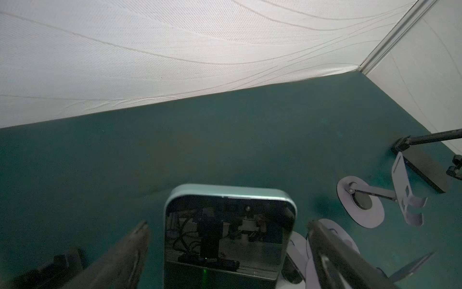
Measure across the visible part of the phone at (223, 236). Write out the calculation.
Actual size ≈ 6.9 cm
Edges: (164, 236), (289, 237)
Size in pixels = √((289 − 164)² + (237 − 236)²) = 125 px
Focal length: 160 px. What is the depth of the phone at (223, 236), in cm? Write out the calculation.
Distance = focal length × actual size / size in pixels = 160 × 6.9 / 125 = 8.8 cm
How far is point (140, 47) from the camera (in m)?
0.249
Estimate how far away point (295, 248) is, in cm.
21.6
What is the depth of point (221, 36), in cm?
28.7
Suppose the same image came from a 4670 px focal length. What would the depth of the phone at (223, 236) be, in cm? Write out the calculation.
Distance = focal length × actual size / size in pixels = 4670 × 6.9 / 125 = 257.8 cm
